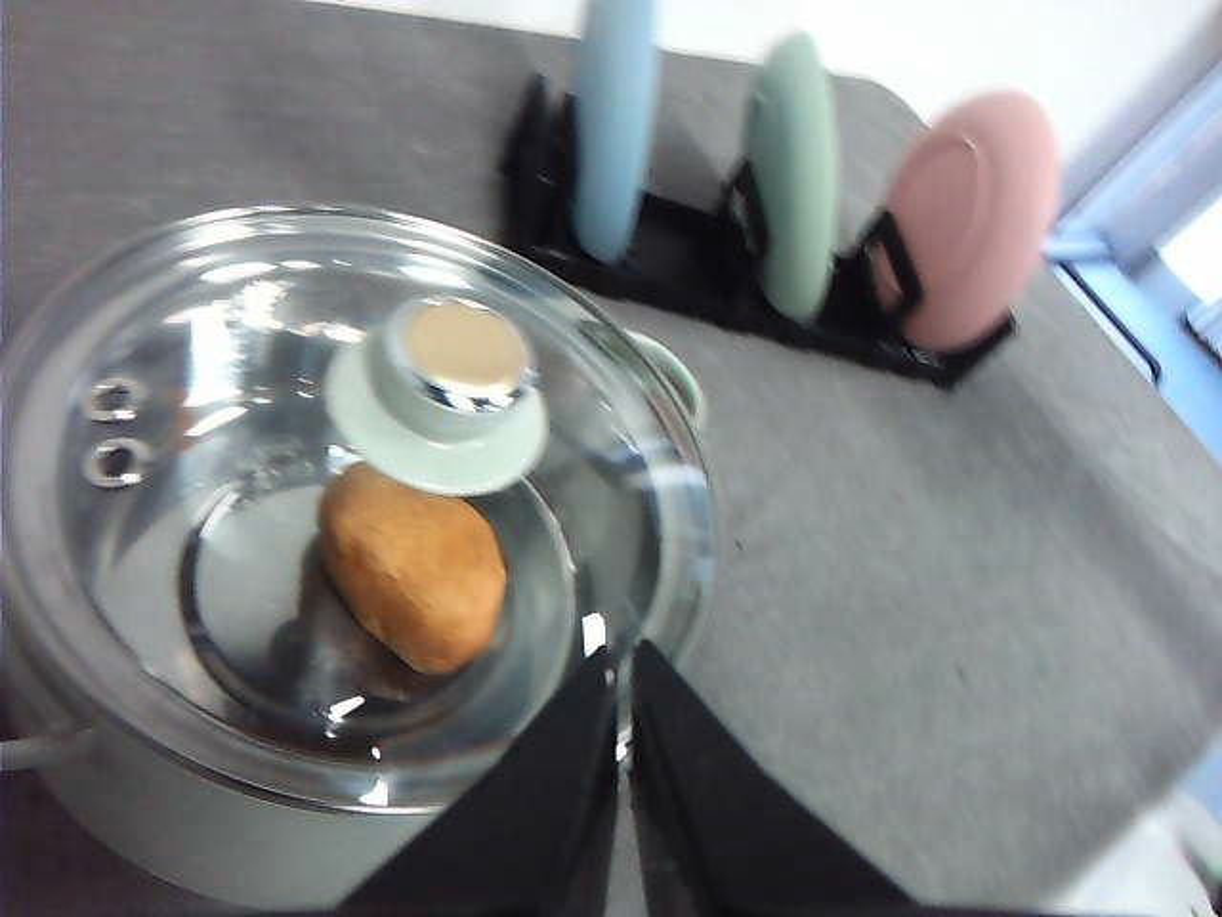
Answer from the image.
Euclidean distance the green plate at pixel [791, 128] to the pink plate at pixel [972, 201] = 0.169 meters
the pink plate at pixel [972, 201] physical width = 0.123 meters
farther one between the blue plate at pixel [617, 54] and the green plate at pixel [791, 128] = the green plate
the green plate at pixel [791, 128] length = 0.195 meters
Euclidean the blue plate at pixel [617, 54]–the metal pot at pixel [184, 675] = 0.364 meters
